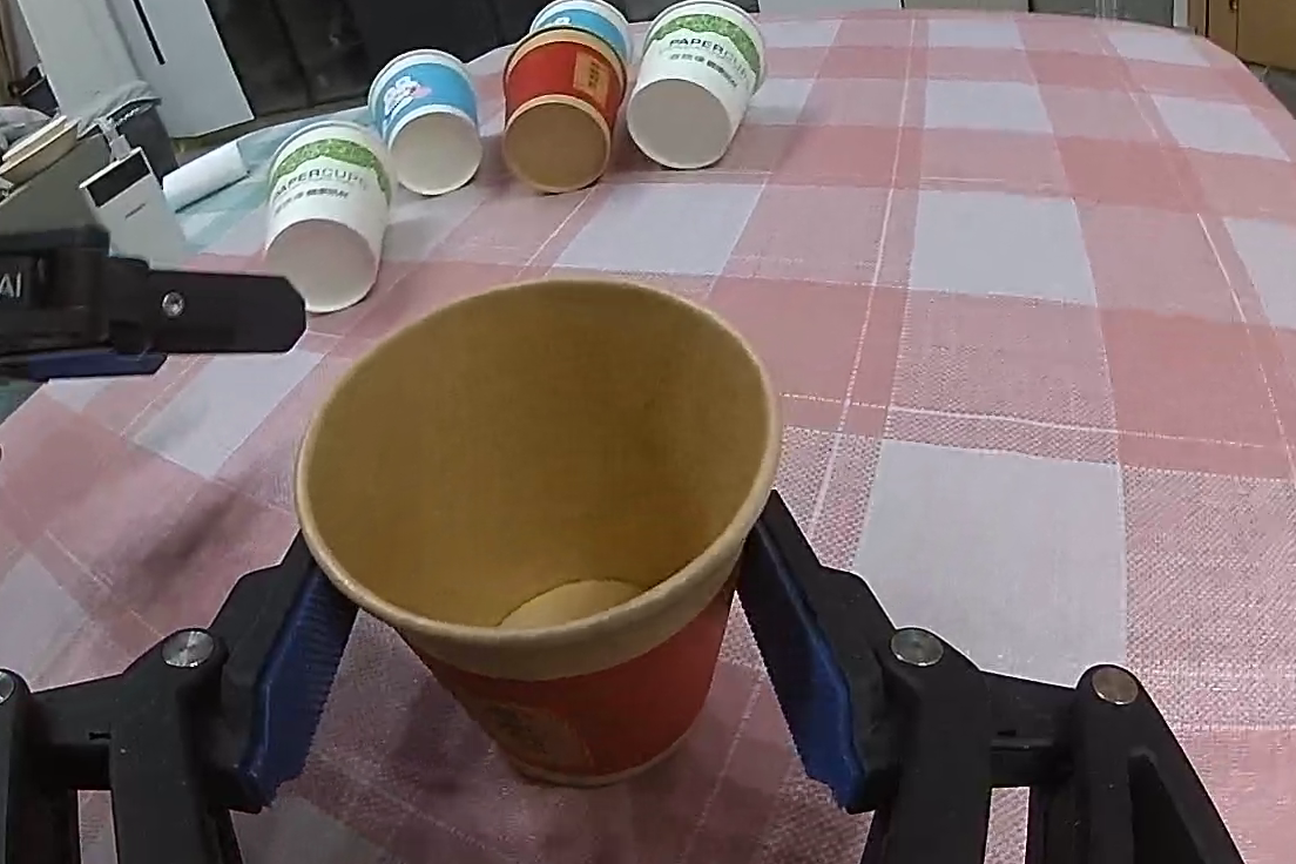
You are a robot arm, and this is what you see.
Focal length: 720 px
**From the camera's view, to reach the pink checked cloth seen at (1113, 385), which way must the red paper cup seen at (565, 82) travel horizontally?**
right

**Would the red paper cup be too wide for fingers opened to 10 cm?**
no

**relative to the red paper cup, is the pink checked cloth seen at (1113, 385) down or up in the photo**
down

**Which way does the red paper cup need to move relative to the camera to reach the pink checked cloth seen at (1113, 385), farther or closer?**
closer

